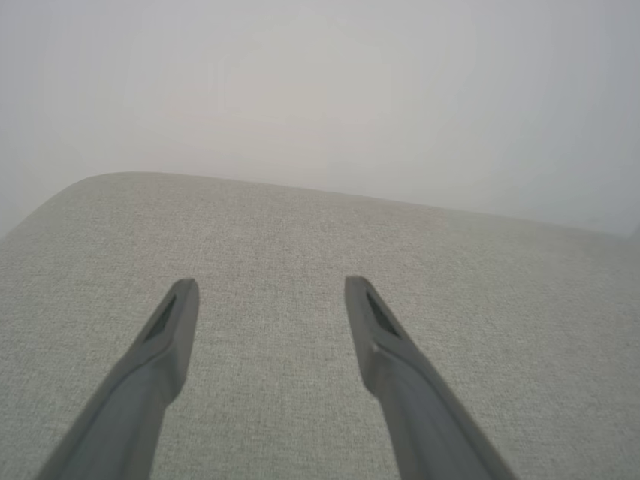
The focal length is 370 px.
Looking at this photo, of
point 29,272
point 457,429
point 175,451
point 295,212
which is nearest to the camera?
point 457,429

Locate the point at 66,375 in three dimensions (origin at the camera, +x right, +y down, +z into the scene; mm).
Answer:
(-157, 84, 212)

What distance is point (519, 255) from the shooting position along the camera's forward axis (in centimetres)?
41.2

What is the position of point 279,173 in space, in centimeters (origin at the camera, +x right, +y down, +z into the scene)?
(-7.4, -12.1, 66.0)

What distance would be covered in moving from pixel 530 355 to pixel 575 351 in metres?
0.042

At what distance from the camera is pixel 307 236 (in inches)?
14.90

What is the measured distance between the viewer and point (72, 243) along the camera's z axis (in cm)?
31.9

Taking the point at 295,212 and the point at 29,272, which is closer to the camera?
the point at 29,272

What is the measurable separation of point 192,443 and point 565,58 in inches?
28.96

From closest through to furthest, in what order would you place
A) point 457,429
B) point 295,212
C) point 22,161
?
point 457,429 < point 295,212 < point 22,161

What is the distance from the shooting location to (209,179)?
486mm

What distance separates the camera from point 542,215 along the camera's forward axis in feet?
2.504

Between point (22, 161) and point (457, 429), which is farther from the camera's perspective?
point (22, 161)

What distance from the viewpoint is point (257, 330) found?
0.880ft

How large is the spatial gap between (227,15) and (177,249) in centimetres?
39.2

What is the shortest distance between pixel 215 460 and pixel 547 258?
38.2 cm

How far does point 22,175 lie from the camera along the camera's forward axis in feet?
2.012

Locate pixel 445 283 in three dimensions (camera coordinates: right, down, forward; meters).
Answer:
(0.111, 0.039, 0.348)

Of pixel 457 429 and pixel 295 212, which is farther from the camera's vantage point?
pixel 295 212

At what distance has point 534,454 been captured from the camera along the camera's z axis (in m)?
0.236

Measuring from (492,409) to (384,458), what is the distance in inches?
3.28

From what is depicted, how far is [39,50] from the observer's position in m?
0.511

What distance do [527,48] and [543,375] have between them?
0.530m
